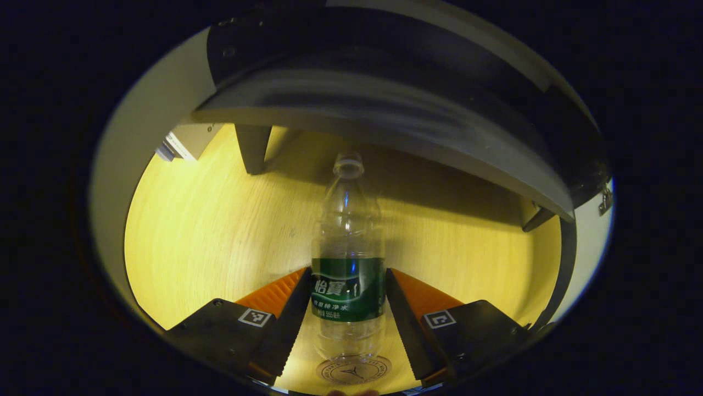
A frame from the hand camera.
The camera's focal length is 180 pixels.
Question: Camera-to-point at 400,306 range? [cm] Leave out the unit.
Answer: 8.9

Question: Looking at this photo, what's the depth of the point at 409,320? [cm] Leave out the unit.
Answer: 6.5

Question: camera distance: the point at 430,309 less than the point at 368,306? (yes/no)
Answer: Yes.

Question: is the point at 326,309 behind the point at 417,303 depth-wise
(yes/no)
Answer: Yes.

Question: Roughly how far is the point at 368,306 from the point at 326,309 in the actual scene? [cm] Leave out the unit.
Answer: 2.9

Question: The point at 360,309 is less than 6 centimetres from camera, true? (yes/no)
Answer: No.

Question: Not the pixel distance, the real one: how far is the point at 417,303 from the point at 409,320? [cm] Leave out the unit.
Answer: 1.4

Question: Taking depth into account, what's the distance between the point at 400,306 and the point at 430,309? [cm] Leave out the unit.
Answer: 2.6

